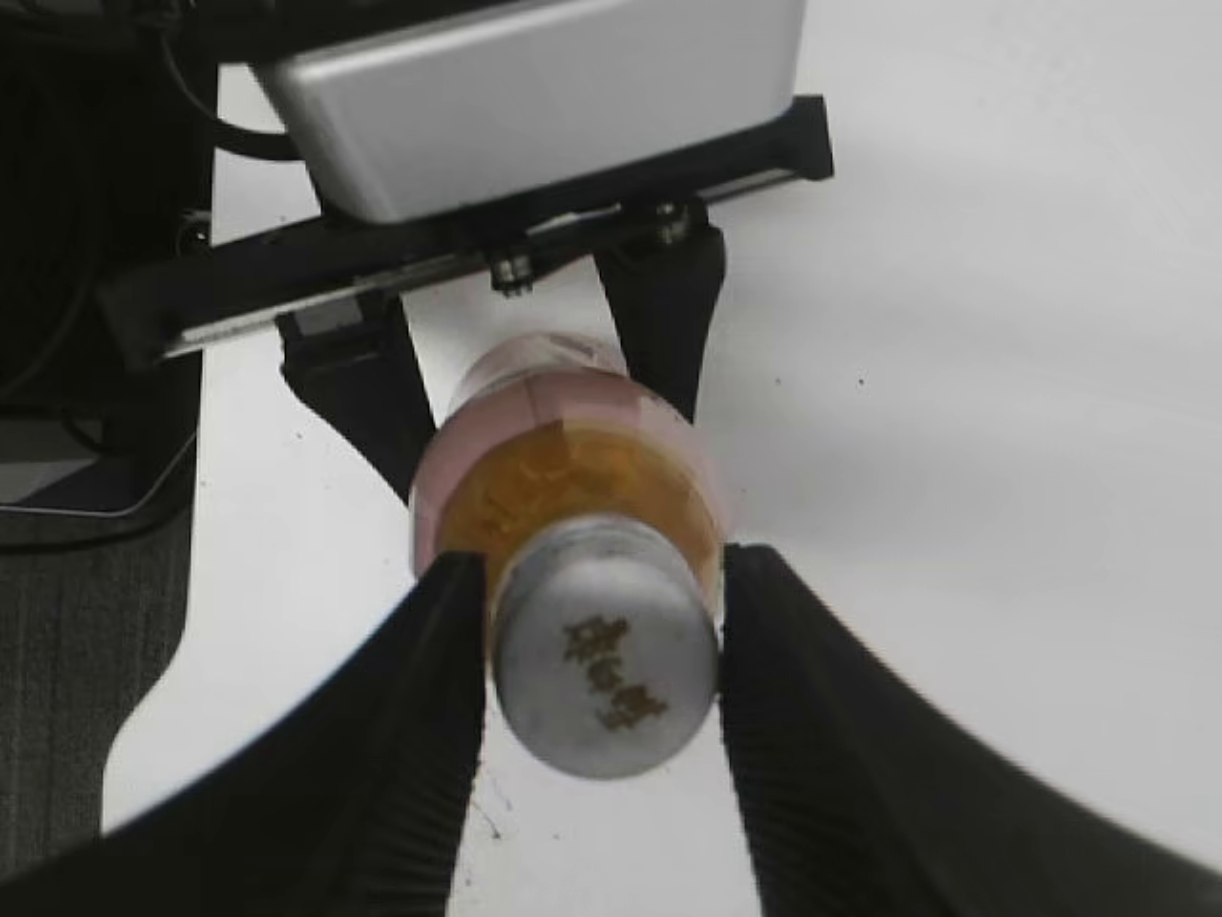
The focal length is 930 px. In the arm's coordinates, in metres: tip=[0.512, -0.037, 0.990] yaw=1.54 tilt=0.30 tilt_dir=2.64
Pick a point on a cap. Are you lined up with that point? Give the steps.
Cap: pixel (606, 648)
Going straight down, the gripper lands at: (606, 619)
Offset right in the image: about -0.001 m
Offset up in the image: about -0.001 m
Image right, in the arm's axes = (cos(yaw), sin(yaw)) = (cos(1.54), sin(1.54)) = (0.031, 1.000)
Image up, in the arm's axes = (-sin(yaw), cos(yaw)) = (-1.000, 0.031)
Move = offset right * image right + offset up * image up = -0.001 * (0.031, 1.000) + (-0.001) * (-1.000, 0.031) = (0.001, -0.001) m
Goal = tip + move = (0.512, -0.037) + (0.001, -0.001) = (0.513, -0.038) m
Distance to move = sqrt(0.001^2 + (-0.001)^2) = 0.001 m
Lined up (within 0.02 m)? 0.001 < 0.02, so yes
